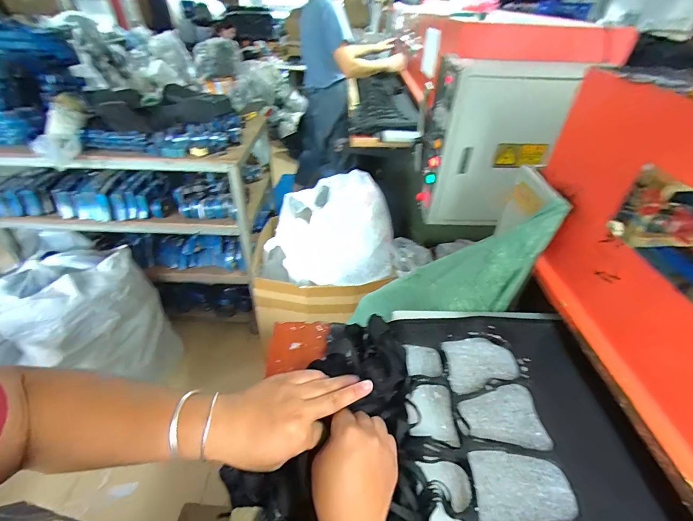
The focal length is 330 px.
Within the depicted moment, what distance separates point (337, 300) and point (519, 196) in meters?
0.850

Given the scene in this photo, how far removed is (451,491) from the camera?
0.412 meters

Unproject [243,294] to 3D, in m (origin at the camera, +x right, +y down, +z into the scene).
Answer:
(-0.529, 0.176, 1.712)

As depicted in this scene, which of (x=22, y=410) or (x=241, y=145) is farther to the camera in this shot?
(x=241, y=145)

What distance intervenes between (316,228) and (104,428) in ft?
3.586

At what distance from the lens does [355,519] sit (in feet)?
0.928

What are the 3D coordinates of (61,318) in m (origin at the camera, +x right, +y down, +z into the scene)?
(-1.015, 0.208, 1.188)

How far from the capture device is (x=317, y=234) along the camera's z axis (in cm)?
138.3

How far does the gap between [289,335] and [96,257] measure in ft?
3.827

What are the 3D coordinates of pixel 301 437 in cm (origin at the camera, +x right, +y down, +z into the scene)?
(-4.4, 17.4, 32.9)

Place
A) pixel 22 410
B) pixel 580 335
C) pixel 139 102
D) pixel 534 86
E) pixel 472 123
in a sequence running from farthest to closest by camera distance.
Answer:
pixel 139 102, pixel 472 123, pixel 534 86, pixel 580 335, pixel 22 410

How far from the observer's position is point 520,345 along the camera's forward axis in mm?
576

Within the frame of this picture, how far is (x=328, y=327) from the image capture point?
2.044ft

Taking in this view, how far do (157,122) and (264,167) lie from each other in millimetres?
587

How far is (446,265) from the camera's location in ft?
2.465

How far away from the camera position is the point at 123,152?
1.152 metres

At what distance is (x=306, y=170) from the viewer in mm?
2122

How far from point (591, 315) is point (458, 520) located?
14.37 inches

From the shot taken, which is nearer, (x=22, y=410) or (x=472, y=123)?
(x=22, y=410)

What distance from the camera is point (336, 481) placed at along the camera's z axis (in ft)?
0.985

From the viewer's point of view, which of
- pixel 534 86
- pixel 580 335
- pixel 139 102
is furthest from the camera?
pixel 139 102

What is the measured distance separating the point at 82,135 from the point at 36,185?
39.2 cm
